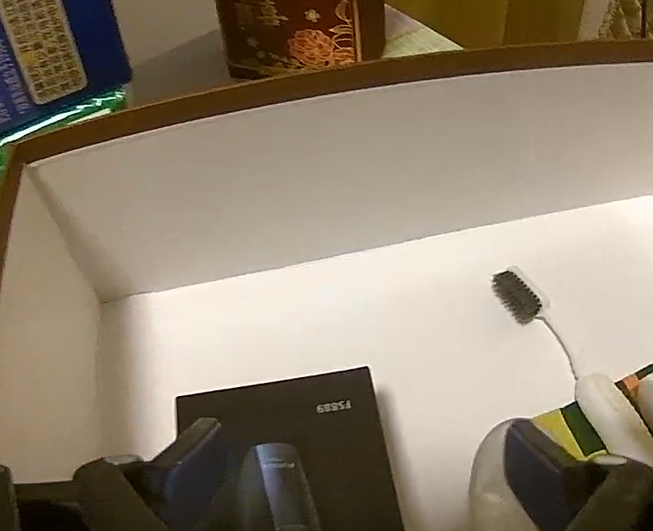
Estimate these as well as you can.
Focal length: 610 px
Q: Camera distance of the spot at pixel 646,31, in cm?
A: 68.0 centimeters.
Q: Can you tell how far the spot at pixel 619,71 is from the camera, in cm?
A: 26.3 centimeters.
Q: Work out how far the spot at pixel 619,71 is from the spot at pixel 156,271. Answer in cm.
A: 25.6 centimeters.
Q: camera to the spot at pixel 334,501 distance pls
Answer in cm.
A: 20.6 centimeters.
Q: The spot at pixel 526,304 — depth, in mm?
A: 291 millimeters.
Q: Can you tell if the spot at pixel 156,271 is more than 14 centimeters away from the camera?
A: Yes.
